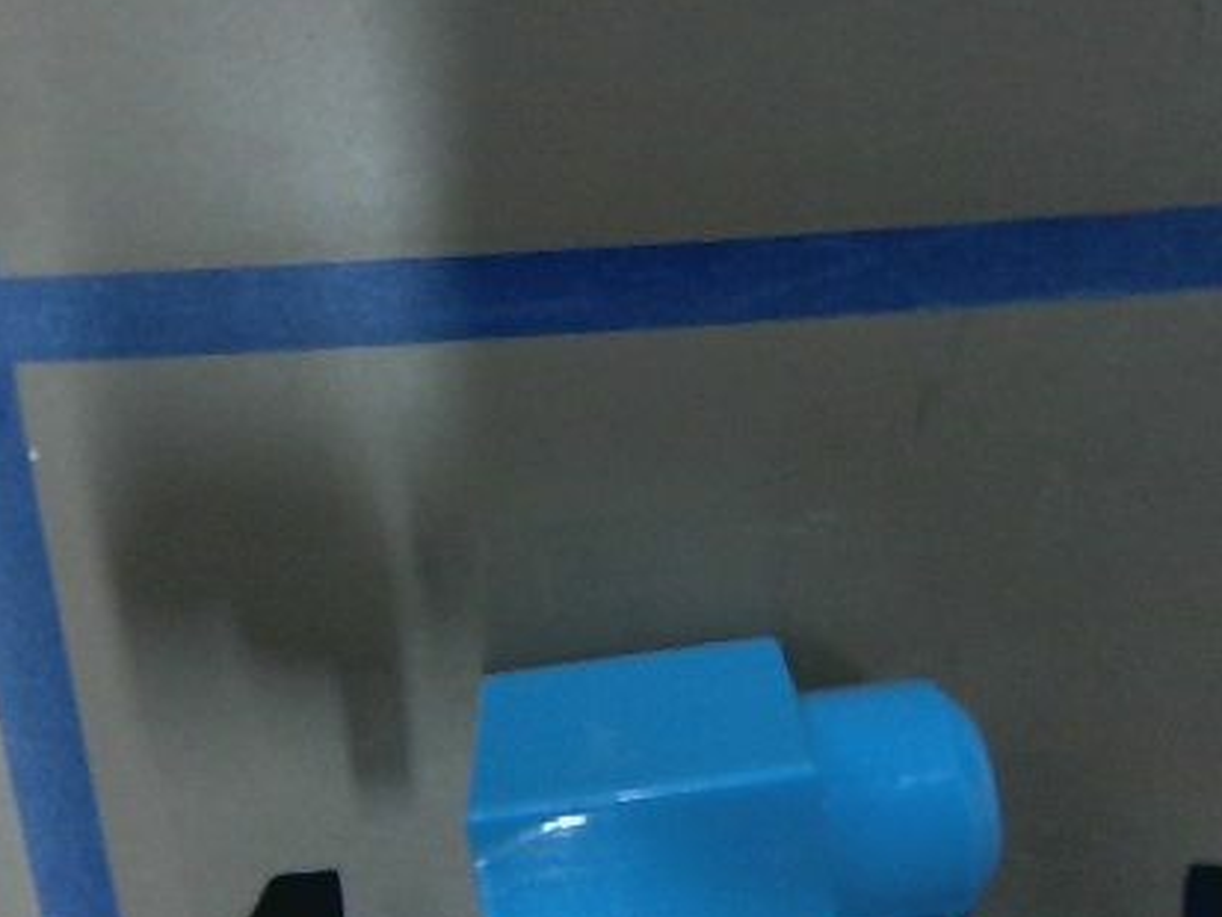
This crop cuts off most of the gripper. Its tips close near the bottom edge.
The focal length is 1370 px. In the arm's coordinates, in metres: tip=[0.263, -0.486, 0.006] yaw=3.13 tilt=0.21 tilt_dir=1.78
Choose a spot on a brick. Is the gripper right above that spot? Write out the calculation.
Brick: at (702, 862)
Spot straight below the gripper: (770, 886)
Error right in the image ~ -0.009 m
Error up in the image ~ 0.020 m
Image right, in the arm's axes = (cos(yaw), sin(yaw)) = (cos(3.13), sin(3.13)) = (-1.000, 0.012)
Image up, in the arm's axes = (-sin(yaw), cos(yaw)) = (-0.012, -1.000)
Move = error right * image right + error up * image up = -0.009 * (-1.000, 0.012) + 0.020 * (-0.012, -1.000) = (0.009, -0.020) m
Goal = tip + move = (0.263, -0.486) + (0.009, -0.020) = (0.272, -0.506) m
Length of the move = sqrt(0.009**2 + (-0.020)**2) = 0.022 m
Lined up (within 0.02 m)? 0.022 >= 0.02, so no
